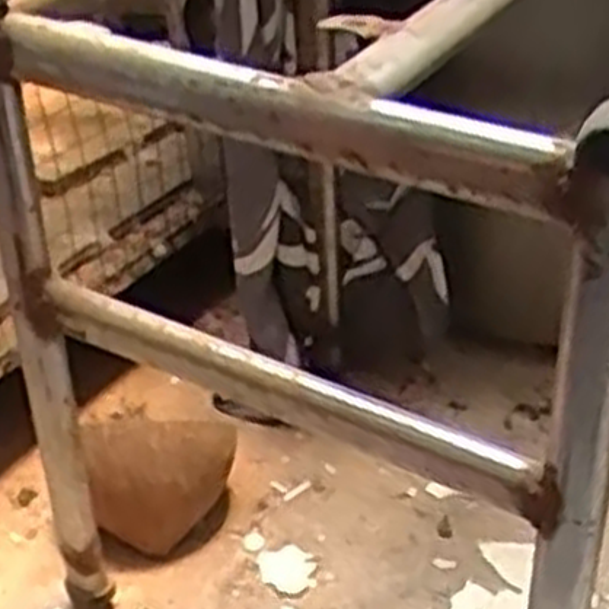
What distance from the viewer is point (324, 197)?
79.4 centimetres

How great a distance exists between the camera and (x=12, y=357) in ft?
2.487

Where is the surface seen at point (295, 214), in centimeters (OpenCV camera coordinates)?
(-0.6, -6.0, 80.0)

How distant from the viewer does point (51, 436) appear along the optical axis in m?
0.601

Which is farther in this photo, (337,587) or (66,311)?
(337,587)

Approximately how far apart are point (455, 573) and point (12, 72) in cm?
37.1

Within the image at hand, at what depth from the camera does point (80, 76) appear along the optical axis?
0.466 m

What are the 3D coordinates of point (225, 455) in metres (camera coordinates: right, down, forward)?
(-0.049, 0.094, 0.715)

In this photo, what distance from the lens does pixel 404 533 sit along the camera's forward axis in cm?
70.7

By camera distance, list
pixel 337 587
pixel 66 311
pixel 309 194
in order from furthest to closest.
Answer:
pixel 309 194 > pixel 337 587 > pixel 66 311

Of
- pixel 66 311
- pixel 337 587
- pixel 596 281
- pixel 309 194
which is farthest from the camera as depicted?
pixel 309 194

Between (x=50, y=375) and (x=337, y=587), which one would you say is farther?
(x=337, y=587)

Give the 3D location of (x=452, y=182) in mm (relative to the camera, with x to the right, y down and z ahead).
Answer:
(50, -40, 391)

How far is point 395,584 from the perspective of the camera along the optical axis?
665 millimetres

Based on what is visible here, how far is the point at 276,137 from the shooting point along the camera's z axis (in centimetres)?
42.4

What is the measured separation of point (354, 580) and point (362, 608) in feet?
0.077

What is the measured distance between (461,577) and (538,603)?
18.3cm

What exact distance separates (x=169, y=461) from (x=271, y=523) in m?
0.095

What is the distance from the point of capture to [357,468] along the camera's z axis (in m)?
0.766

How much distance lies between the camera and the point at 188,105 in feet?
1.431

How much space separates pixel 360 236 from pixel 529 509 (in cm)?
40.0

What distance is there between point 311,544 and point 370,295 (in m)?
0.204

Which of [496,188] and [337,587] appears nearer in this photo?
[496,188]
